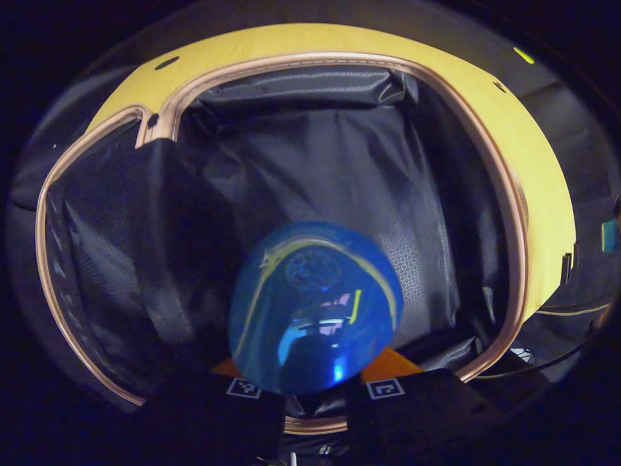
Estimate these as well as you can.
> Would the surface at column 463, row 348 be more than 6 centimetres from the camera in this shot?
yep
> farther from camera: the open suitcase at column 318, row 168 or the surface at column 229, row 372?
the open suitcase at column 318, row 168
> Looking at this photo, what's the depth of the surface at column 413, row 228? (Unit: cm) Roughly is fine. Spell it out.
sixteen centimetres
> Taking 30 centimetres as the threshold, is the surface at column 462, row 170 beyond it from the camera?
nope
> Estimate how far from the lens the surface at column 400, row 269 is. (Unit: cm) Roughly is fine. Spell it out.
sixteen centimetres
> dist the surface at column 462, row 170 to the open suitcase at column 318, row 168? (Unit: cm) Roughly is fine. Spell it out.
twelve centimetres
